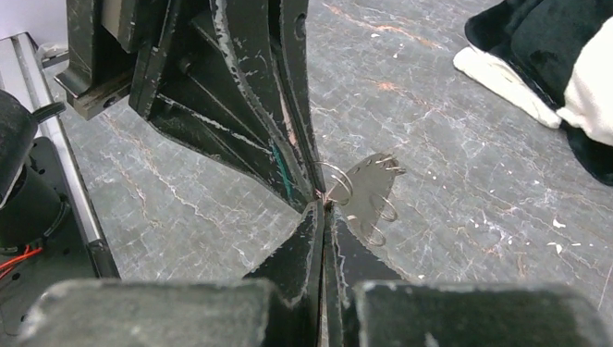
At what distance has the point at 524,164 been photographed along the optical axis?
0.392m

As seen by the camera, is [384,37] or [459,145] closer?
[459,145]

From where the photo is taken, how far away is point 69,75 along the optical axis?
143mm

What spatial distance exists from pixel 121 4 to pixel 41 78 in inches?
18.95

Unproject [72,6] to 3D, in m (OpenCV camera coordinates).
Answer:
(-0.066, -0.047, 0.115)

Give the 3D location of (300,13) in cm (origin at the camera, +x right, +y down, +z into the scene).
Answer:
(-0.2, -5.5, 13.5)

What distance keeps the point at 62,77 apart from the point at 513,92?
0.435m

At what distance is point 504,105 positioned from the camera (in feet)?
1.434

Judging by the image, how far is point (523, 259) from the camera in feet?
1.104

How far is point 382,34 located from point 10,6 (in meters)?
0.477

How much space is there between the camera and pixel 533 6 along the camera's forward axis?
428 millimetres

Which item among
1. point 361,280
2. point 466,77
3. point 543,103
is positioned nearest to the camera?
point 361,280

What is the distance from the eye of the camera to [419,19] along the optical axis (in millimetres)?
533

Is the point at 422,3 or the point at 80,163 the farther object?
the point at 422,3

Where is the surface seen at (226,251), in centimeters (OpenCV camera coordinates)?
(-6.9, 6.8, 35.8)

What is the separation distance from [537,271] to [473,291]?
1.175ft

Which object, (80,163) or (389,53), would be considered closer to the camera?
(80,163)

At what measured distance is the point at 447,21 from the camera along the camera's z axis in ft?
1.734

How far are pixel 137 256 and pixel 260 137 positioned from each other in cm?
25.5

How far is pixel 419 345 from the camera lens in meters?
0.030

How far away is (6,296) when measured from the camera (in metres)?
0.336

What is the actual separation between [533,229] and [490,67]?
19.7 cm

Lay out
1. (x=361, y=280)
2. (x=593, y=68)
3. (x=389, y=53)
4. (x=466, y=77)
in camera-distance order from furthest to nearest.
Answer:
1. (x=389, y=53)
2. (x=466, y=77)
3. (x=593, y=68)
4. (x=361, y=280)
